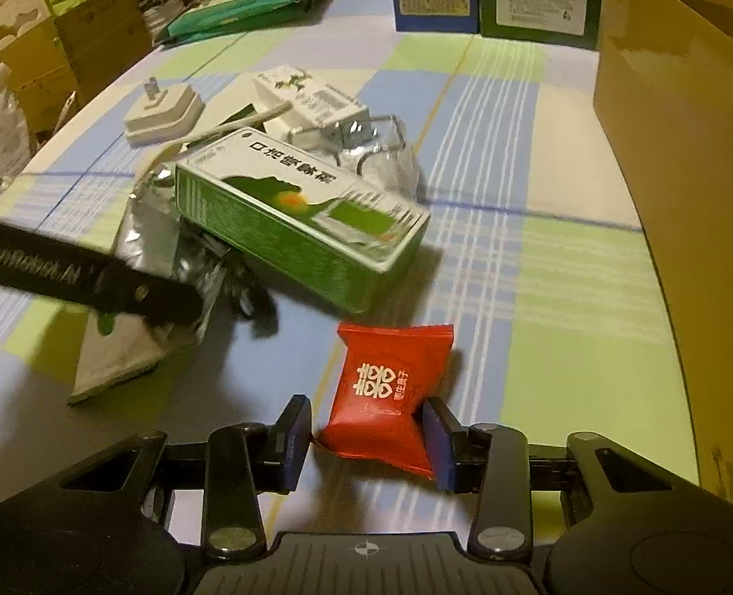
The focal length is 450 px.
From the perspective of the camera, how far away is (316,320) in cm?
20.6

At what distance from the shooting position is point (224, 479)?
0.073 meters

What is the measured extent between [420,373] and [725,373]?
0.381 ft

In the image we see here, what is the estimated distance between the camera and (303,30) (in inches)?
17.80

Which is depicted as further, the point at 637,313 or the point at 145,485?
the point at 637,313

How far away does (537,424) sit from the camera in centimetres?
16.4

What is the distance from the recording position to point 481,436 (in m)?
0.095

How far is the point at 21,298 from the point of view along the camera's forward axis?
9.54 inches

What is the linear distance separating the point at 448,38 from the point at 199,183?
341mm

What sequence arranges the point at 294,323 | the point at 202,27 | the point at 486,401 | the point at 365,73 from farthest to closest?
the point at 202,27 > the point at 365,73 > the point at 294,323 > the point at 486,401

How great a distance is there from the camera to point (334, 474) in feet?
0.528

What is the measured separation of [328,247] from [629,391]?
5.36 inches

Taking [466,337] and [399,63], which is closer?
[466,337]

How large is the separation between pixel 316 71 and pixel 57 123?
88.0 centimetres

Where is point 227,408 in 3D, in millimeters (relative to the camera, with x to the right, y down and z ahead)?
(-58, 47, 182)

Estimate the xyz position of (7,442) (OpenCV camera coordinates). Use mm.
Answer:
(-188, 76, 177)

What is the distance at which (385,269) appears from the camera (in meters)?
0.167

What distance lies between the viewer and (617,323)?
186 millimetres

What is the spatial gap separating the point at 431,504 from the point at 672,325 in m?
0.138

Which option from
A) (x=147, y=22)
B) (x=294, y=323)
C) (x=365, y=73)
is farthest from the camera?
(x=147, y=22)

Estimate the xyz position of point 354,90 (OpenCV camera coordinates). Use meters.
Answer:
(-0.009, -0.164, 0.339)

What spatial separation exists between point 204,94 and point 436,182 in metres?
0.256

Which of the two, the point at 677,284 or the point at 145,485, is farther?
the point at 677,284
